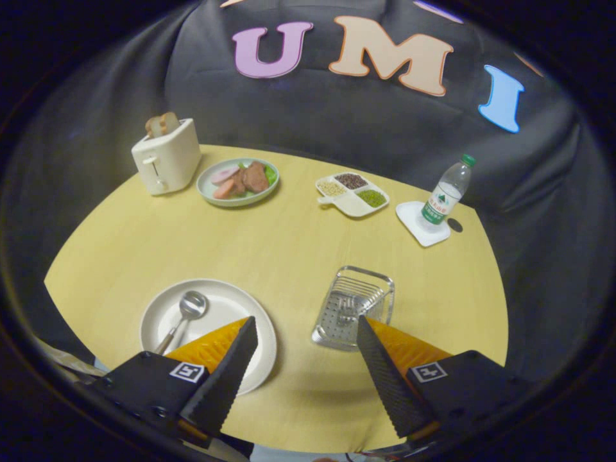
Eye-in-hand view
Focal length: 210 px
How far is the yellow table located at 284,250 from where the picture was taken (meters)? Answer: The yellow table located at 284,250 sits about 0.372 m away.
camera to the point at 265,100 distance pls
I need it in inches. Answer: 21.7 in or so.
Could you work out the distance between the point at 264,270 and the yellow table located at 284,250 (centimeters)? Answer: Estimated: 5.7 cm.
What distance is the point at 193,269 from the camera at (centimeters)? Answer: Depth: 32.2 cm.
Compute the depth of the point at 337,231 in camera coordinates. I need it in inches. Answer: It's 16.4 in away.
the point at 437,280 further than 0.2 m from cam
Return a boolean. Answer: True
